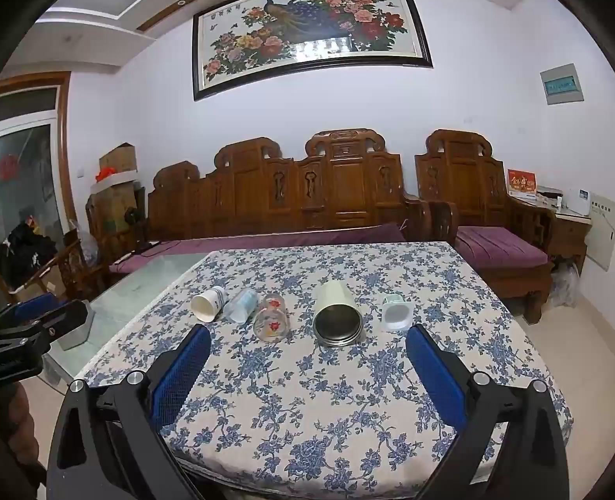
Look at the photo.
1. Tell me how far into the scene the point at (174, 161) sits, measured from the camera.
It's about 176.2 centimetres away.
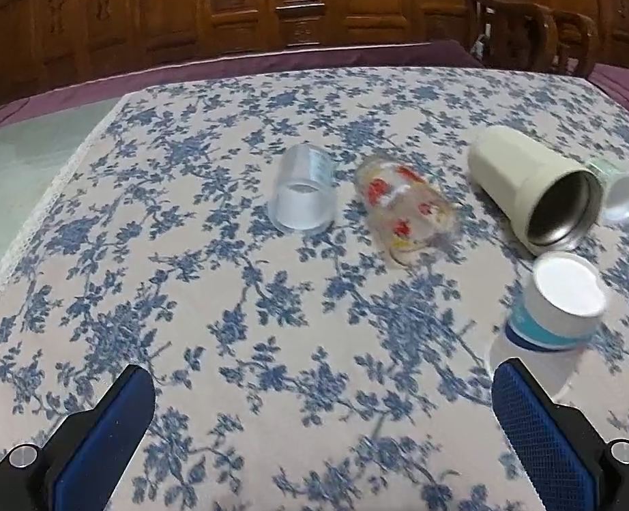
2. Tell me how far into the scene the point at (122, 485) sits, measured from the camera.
It's about 22.0 centimetres away.
